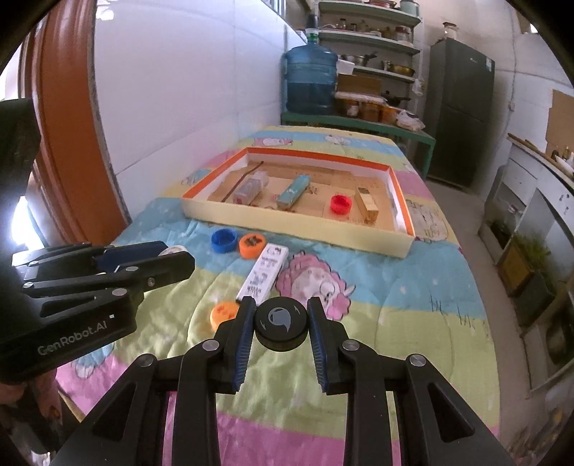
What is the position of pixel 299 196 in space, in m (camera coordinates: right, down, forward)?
(0.025, -0.073, 0.324)

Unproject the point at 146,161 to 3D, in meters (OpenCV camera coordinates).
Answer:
(-0.234, -0.143, 0.306)

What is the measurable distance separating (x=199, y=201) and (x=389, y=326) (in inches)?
10.04

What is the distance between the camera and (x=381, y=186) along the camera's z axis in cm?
36.1

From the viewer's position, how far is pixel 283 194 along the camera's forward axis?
310 mm

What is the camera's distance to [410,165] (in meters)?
0.50

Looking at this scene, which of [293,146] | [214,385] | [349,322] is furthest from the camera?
[293,146]

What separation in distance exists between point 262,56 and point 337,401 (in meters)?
0.97

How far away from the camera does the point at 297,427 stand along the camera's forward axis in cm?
11.3

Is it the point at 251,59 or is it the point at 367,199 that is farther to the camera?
the point at 251,59

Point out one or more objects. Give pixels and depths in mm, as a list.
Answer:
- flat white box (263, 274): 205 mm
- black cap (280, 322): 108 mm
- soft quilt (394, 305): 188 mm

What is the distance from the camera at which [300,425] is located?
4.47 inches

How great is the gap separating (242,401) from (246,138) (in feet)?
2.19

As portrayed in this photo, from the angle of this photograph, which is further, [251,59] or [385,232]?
[251,59]

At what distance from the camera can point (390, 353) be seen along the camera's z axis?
151 mm

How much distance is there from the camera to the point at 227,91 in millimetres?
485

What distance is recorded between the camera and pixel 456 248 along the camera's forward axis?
0.25m

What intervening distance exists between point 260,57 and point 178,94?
50.6 cm
